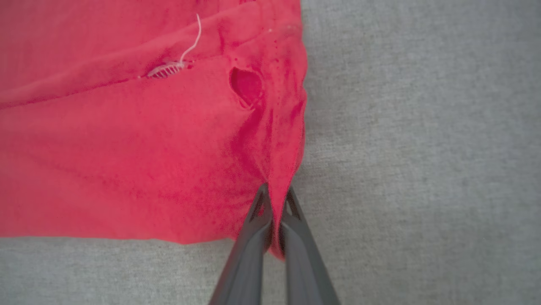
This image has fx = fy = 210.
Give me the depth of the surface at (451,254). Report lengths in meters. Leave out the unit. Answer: 0.090
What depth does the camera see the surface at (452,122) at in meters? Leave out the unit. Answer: 0.096
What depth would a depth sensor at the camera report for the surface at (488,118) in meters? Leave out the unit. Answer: 0.094
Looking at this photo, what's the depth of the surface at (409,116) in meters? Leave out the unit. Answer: 0.098
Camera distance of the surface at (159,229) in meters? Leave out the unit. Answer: 0.104
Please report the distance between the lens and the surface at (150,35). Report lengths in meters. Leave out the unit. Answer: 0.114
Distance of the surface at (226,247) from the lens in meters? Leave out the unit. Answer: 0.101
